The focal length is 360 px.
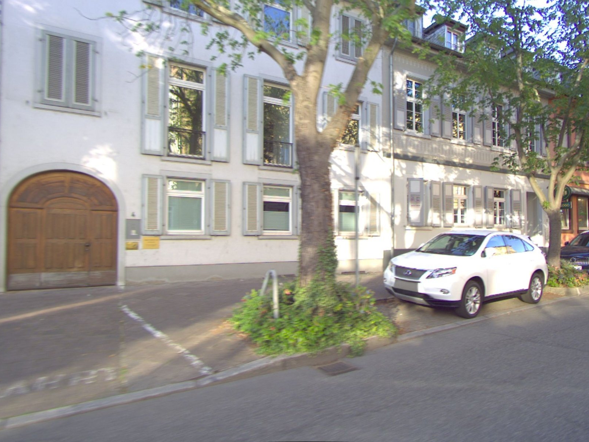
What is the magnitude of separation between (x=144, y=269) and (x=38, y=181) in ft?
10.2

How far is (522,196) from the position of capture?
1710 cm

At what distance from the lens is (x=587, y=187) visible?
19721 millimetres

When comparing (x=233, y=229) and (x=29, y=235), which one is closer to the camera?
(x=29, y=235)

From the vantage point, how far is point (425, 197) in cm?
1431

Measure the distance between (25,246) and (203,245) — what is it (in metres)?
4.04

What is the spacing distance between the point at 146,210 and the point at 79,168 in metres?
1.79

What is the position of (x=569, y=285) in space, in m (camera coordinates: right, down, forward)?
(7.71, 1.74, 9.79)

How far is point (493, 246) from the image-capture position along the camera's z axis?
8348 mm

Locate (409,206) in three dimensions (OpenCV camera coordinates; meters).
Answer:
(4.43, -0.55, 13.72)

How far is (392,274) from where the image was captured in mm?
7595

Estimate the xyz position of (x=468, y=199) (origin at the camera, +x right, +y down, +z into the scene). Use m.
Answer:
(7.57, -0.90, 15.41)

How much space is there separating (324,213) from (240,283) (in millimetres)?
4771

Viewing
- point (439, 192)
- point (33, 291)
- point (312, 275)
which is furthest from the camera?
point (439, 192)

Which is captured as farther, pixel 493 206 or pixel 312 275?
pixel 493 206

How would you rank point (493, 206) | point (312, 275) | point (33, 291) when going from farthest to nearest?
point (493, 206) > point (33, 291) > point (312, 275)

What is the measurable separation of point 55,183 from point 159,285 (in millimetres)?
3438

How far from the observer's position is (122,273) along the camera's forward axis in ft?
31.0

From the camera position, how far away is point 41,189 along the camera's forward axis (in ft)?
29.3

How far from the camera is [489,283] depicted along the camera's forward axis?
7.53m

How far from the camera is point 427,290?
699cm

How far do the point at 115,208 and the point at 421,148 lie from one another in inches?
433
